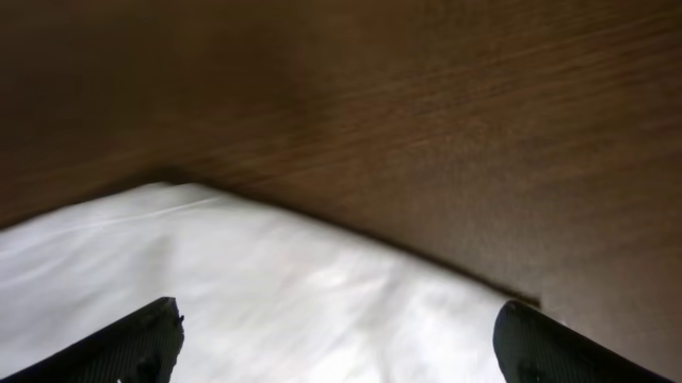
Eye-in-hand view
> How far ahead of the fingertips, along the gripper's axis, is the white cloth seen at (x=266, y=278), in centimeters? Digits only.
7.7
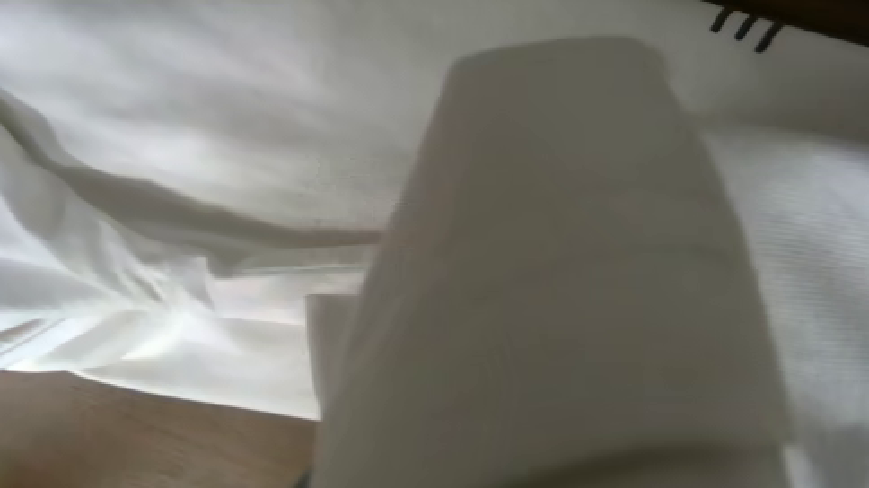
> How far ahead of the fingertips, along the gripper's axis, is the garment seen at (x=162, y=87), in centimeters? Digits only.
10.4
